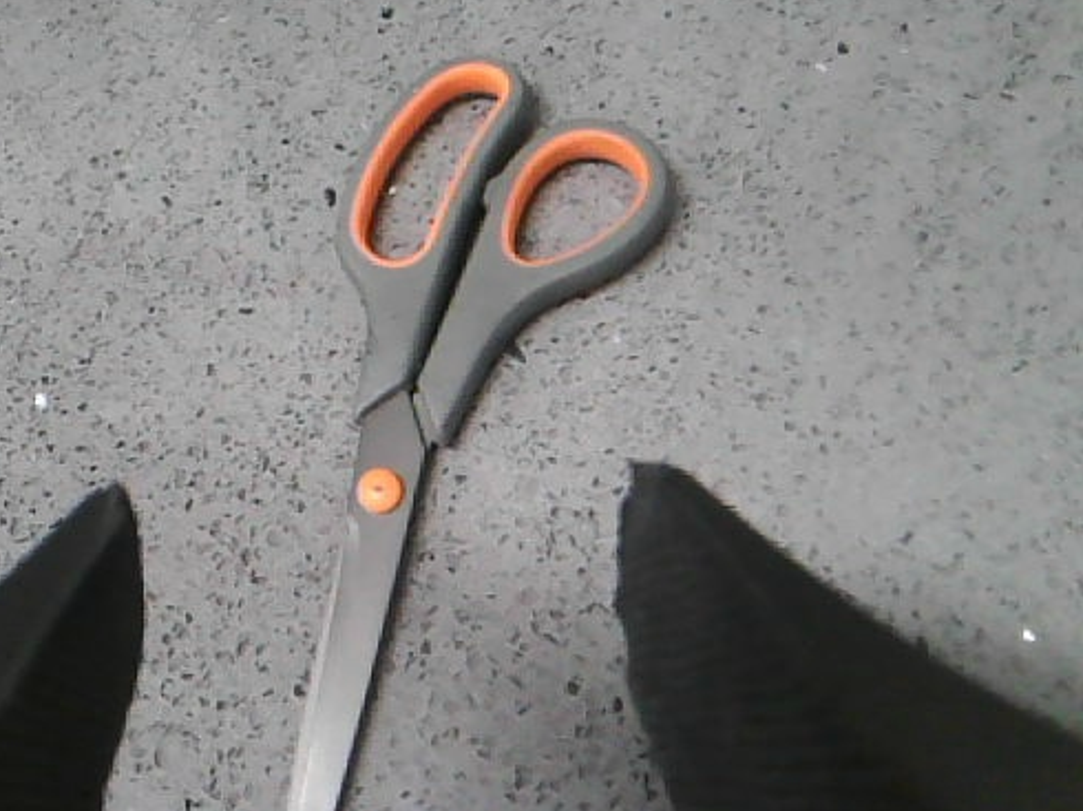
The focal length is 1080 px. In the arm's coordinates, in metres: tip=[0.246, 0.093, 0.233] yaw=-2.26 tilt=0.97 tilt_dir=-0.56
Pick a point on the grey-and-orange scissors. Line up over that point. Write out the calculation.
Grey-and-orange scissors: at (447, 330)
Where the gripper would land: (506, 756)
Offset right in the picture ≈ -0.004 m
Offset up in the picture ≈ 0.088 m
Picture right, in the arm's axes = (cos(yaw), sin(yaw)) = (cos(-2.26), sin(-2.26)) = (-0.636, -0.772)
Picture up, in the arm's axes = (-sin(yaw), cos(yaw)) = (0.772, -0.636)
Move = offset right × picture right + offset up × picture up = -0.004 × (-0.636, -0.772) + 0.088 × (0.772, -0.636) = (0.070, -0.053) m
Target = tip + move = (0.246, 0.093) + (0.070, -0.053) = (0.316, 0.040) m
Length of the move = √(0.070² + (-0.053)²) = 0.088 m
Already lined up (within 0.02 m)? 0.088 ≥ 0.02, so no
